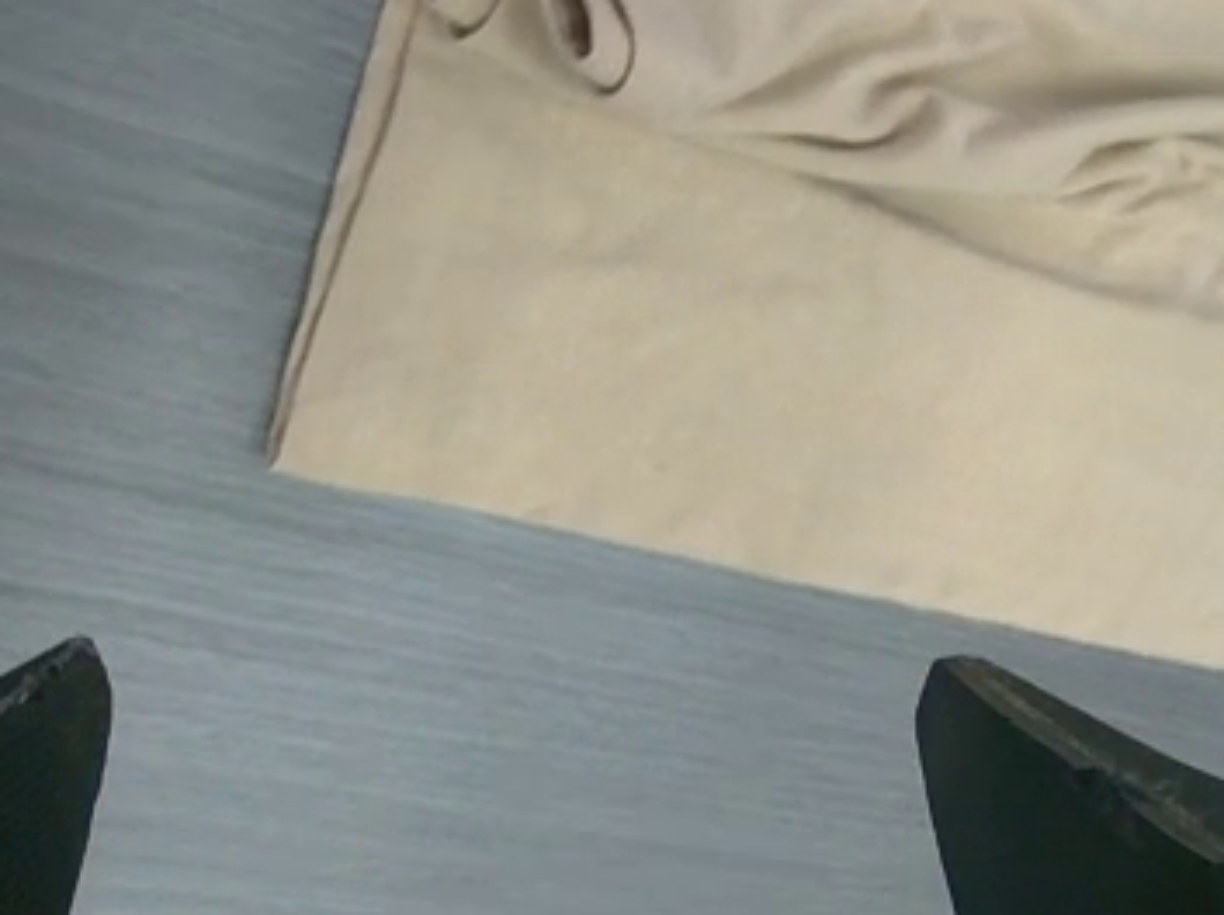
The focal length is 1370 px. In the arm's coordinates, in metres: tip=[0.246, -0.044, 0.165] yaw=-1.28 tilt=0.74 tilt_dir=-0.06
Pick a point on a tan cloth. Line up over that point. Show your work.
Tan cloth: at (1031, 154)
Going straight down, the gripper lands at: (317, 462)
Error right in the image: about 0.166 m
Error up in the image: about 0.067 m
Image right, in the arm's axes = (cos(yaw), sin(yaw)) = (cos(-1.28), sin(-1.28)) = (0.287, -0.958)
Image up, in the arm's axes = (-sin(yaw), cos(yaw)) = (0.958, 0.287)
Move = error right * image right + error up * image up = 0.166 * (0.287, -0.958) + 0.067 * (0.958, 0.287) = (0.112, -0.140) m
Goal = tip + move = (0.246, -0.044) + (0.112, -0.140) = (0.358, -0.184) m
Distance to move = sqrt(0.112^2 + (-0.140)^2) = 0.179 m
Lined up already (within 0.02 m)? 0.179 >= 0.02, so no
